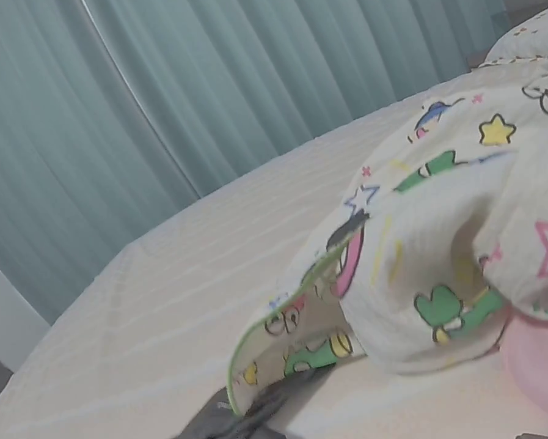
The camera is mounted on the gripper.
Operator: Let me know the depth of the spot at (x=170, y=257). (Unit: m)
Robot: ~0.641 metres
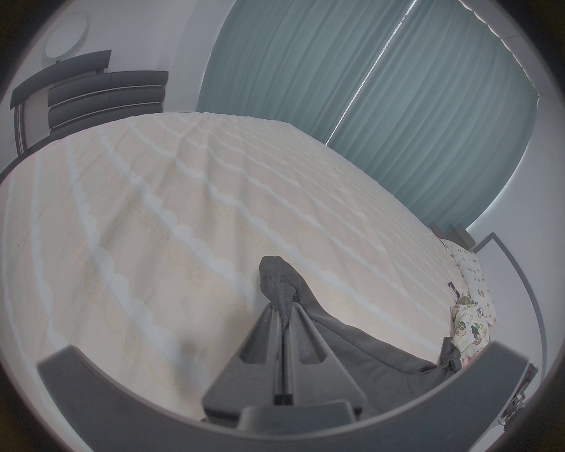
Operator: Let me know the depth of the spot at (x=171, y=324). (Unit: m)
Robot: ~0.086 metres
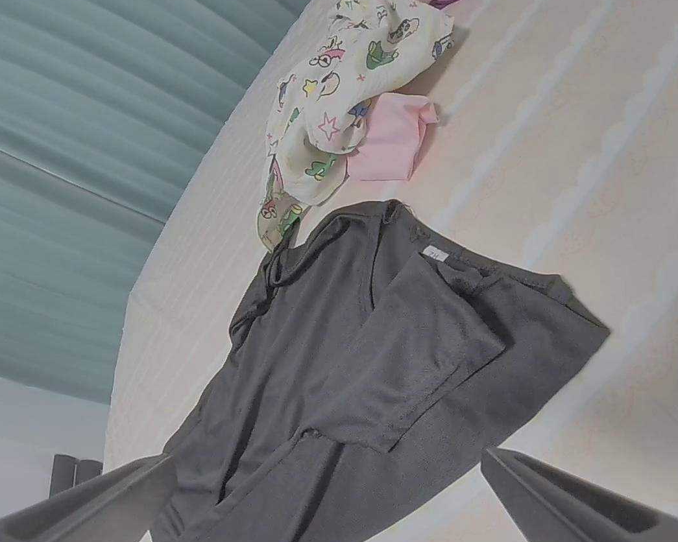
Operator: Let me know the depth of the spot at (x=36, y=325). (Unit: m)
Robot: ~1.607 metres
